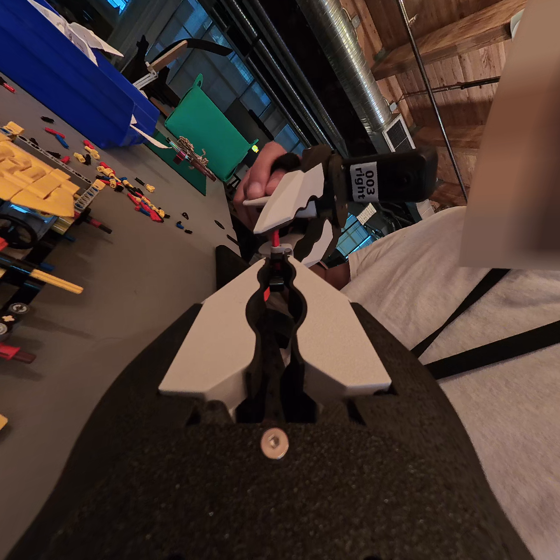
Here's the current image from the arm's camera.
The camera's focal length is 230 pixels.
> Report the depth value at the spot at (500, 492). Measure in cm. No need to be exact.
Around 16 cm
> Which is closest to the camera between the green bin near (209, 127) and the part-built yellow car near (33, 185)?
The part-built yellow car
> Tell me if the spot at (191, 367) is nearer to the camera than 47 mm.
No
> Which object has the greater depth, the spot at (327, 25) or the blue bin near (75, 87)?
The spot at (327, 25)
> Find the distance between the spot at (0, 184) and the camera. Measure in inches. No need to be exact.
Around 5 in
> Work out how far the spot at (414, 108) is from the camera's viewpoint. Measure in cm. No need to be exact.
Around 382 cm
